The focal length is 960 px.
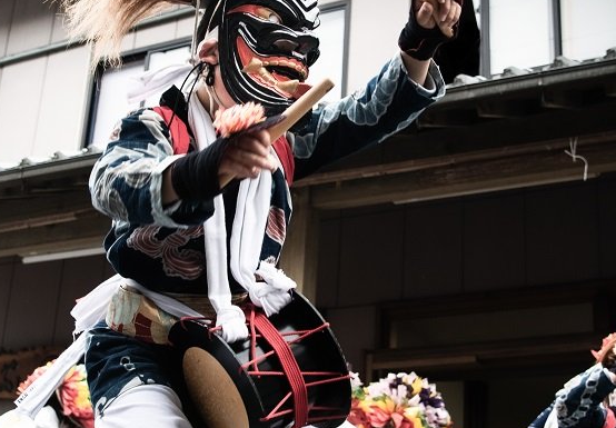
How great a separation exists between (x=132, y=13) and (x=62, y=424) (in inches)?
178

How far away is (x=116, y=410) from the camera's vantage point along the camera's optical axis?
2.47 m

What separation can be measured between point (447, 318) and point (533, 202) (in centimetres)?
128

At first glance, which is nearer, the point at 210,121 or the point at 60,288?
the point at 210,121

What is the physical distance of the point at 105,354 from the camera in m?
2.67

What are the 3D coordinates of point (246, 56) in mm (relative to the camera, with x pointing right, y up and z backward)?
(-178, 449, -2793)

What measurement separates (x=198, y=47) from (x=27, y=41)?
9.75m

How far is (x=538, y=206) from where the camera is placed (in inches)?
337

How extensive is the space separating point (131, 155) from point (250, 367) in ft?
2.08

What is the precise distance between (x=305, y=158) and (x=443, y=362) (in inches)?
230

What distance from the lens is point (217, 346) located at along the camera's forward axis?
245 cm

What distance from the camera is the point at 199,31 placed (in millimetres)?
3003

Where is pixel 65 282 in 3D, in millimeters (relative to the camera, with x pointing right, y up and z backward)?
(-2679, -755, -10453)

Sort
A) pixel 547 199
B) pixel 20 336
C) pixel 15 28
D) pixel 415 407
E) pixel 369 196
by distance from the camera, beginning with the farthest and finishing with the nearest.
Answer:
pixel 15 28, pixel 20 336, pixel 547 199, pixel 369 196, pixel 415 407

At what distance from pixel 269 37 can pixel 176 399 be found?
1064mm

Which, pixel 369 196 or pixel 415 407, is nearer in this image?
pixel 415 407

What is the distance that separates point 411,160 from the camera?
6.94 meters

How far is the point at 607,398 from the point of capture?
4.87m

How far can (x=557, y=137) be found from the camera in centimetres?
655

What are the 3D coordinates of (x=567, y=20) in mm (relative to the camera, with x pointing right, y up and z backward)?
(2235, 1664, -8731)

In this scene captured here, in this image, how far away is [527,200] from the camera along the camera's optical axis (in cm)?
862

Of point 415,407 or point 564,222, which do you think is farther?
point 564,222

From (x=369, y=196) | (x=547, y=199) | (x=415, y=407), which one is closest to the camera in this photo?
(x=415, y=407)
